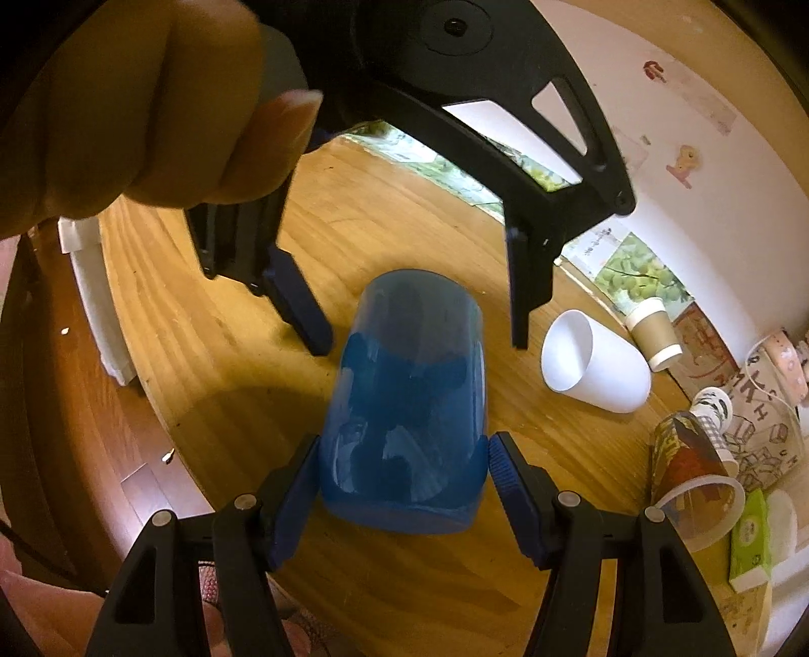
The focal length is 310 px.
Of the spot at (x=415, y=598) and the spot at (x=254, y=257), the spot at (x=415, y=598) is lower.
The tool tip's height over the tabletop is 2.5 centimetres.
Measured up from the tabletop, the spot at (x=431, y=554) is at 0.0 centimetres.
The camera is 14.0 centimetres above the tabletop.
